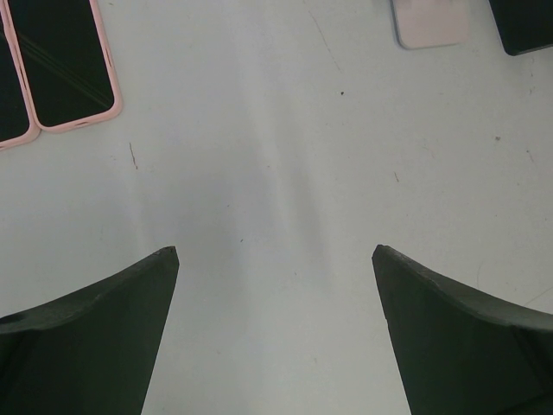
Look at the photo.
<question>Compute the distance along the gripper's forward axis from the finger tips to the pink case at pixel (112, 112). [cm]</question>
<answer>About 17.3cm.</answer>
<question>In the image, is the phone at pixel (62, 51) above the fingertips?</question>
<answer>Yes.</answer>
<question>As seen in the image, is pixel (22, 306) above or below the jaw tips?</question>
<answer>Below.</answer>
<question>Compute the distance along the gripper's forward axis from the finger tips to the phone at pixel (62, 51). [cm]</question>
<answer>About 21.4cm.</answer>
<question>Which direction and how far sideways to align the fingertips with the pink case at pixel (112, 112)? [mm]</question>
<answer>144mm to the left.</answer>
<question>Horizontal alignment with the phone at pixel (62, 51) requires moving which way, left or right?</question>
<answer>Left.</answer>
